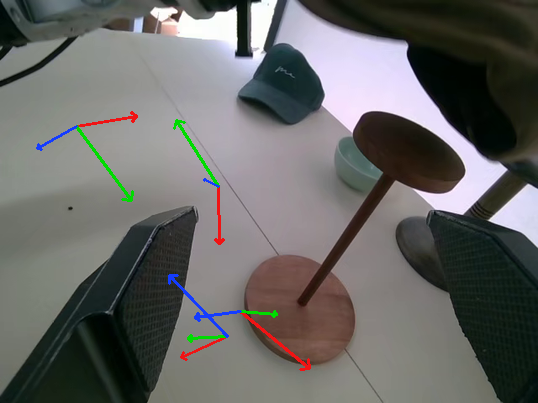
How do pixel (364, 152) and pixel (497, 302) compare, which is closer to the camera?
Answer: pixel (497, 302)
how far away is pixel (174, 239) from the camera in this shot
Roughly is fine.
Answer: ~0.08 m
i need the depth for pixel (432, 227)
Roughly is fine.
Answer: ~0.10 m
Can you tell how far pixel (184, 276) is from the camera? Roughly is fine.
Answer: ~0.09 m
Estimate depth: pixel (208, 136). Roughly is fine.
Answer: ~0.61 m
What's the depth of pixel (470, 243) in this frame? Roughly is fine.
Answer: ~0.08 m
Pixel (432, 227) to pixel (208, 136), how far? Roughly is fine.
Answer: ~0.54 m
